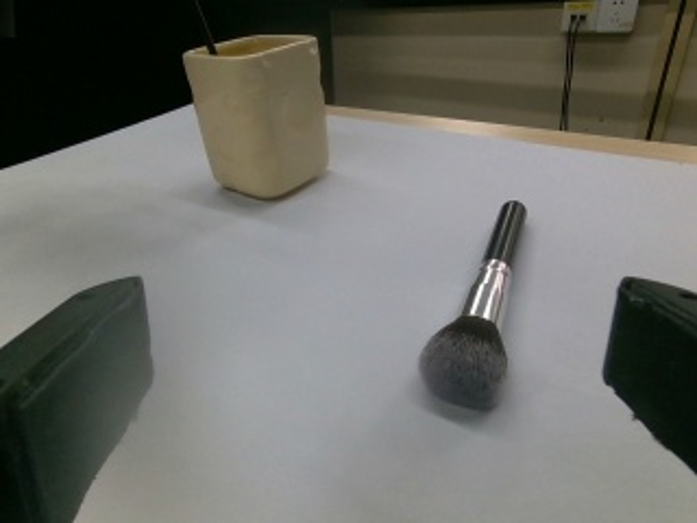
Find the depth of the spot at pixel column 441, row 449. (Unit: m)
0.176 m

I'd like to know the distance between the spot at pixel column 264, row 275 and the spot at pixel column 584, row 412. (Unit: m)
0.180 m

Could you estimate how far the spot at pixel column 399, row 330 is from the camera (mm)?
234 mm

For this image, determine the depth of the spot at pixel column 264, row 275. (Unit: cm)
28.5 cm

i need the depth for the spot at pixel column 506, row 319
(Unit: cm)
23.4 cm

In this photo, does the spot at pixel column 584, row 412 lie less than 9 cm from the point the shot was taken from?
no

